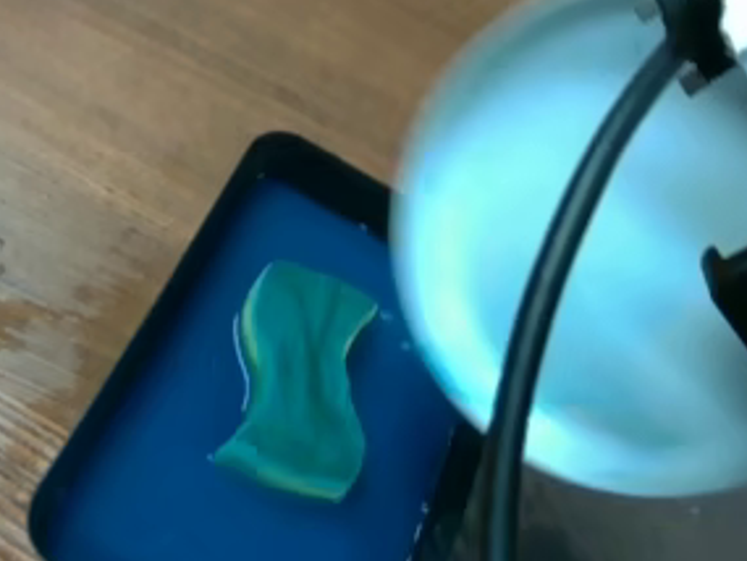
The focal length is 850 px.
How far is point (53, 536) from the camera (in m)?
0.384
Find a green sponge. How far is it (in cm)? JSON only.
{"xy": [297, 444], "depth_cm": 41.6}
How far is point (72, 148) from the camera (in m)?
0.483
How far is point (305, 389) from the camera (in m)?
0.431
